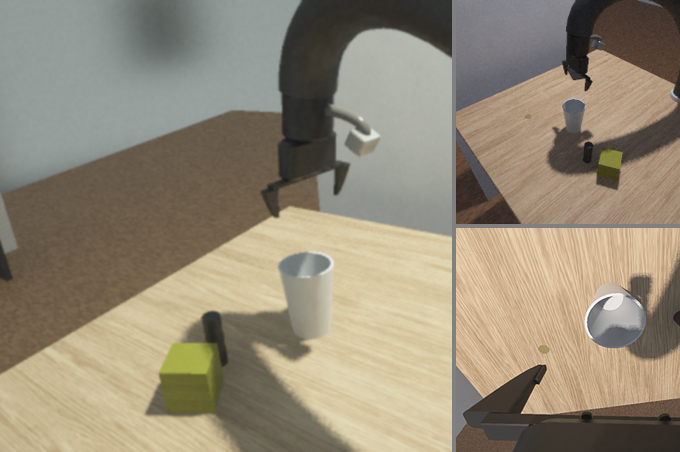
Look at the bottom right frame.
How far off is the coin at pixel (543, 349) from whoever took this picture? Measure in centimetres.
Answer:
36.8
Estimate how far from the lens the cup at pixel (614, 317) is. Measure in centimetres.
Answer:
26.1
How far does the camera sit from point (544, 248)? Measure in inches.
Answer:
10.0
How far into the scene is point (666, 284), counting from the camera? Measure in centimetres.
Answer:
24.0
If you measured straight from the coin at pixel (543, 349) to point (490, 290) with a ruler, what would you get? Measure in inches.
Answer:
5.9
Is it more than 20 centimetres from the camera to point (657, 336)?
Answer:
yes
